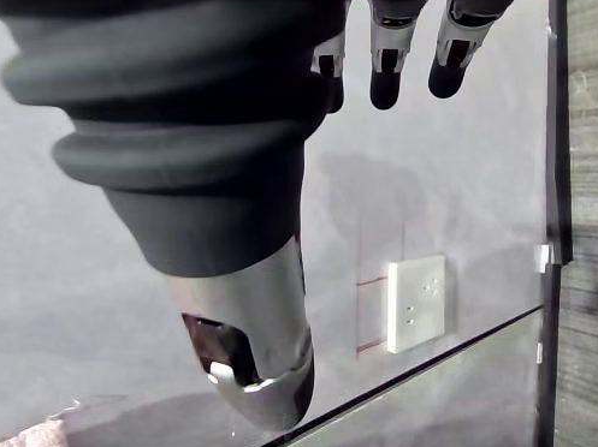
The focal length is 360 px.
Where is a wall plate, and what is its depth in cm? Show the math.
Pixel: (416, 280)
Endpoints: (415, 260), (415, 345)
Span in the image = 345 - 260 = 85 px
True span ~ 8.7 cm
Depth = focal length * true span / span in the image = 360 * 8.7 / 85 = 36.8 cm
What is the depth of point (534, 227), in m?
0.585
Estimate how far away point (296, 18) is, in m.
0.049
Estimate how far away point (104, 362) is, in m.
0.193
